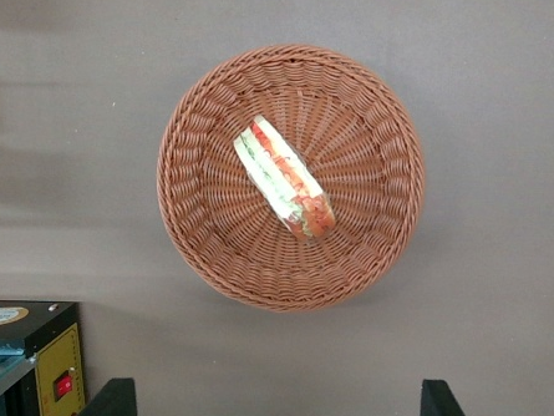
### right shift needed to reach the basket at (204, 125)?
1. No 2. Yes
1.

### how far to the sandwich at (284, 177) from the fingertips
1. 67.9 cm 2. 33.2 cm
2.

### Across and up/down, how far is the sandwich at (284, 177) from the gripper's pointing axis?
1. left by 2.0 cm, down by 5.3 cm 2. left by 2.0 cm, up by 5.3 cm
2.

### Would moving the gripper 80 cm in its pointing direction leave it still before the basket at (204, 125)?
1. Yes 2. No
2.

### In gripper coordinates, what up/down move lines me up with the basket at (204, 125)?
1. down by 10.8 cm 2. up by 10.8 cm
2.

